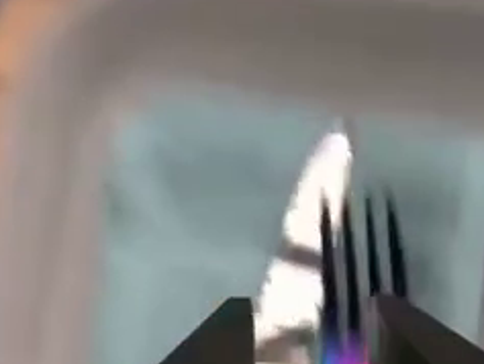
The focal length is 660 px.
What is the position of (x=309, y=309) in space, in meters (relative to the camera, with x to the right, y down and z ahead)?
(0.019, 0.037, 0.189)

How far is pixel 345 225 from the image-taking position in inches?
7.31

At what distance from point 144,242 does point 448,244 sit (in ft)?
0.312

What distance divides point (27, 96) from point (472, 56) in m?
0.143

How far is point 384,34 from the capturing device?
0.182 meters

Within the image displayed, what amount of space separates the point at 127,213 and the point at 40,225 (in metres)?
0.036

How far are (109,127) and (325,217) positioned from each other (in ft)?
0.272

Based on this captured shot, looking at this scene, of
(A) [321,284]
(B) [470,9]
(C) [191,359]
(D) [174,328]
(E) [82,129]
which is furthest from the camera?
(E) [82,129]

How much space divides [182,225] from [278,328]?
44 millimetres

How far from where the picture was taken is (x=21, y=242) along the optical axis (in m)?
0.230

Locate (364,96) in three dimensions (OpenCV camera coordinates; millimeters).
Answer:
(35, -24, 188)

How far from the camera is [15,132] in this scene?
22.7 centimetres

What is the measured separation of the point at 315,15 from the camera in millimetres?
188

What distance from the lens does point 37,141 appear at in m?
0.229

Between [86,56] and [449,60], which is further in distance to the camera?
[86,56]

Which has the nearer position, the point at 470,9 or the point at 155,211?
the point at 470,9

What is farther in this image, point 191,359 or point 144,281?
point 144,281

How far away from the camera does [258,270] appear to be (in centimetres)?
19.7

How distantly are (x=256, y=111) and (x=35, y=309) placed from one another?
0.107 meters

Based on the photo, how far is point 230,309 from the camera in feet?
0.316

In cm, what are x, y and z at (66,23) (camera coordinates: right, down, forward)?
(-5.8, -5.2, 21.9)

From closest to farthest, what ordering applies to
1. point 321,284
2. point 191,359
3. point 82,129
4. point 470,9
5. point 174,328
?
point 191,359 → point 470,9 → point 321,284 → point 174,328 → point 82,129

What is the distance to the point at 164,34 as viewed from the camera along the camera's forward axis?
0.214 m
